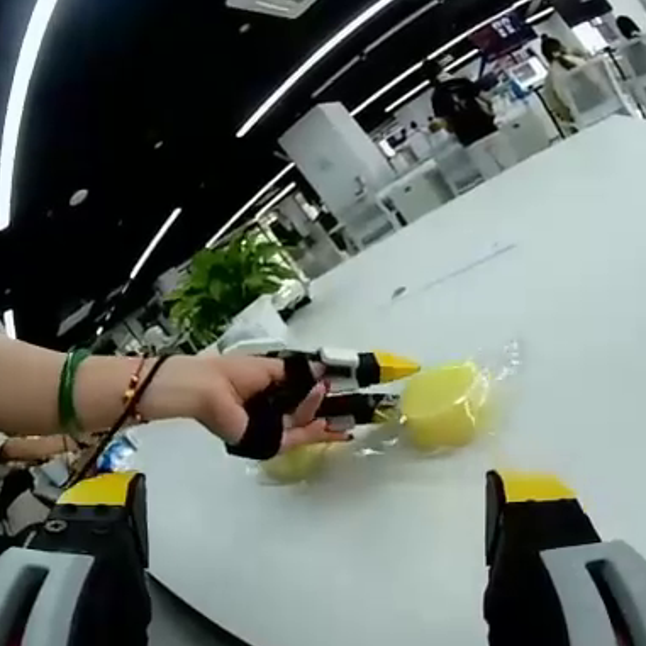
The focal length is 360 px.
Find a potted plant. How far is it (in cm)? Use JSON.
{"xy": [241, 270], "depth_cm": 93.1}
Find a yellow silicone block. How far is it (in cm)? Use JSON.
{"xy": [445, 400], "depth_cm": 26.2}
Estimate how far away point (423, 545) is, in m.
0.201
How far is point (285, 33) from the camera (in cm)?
278.0
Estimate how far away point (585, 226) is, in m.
0.375
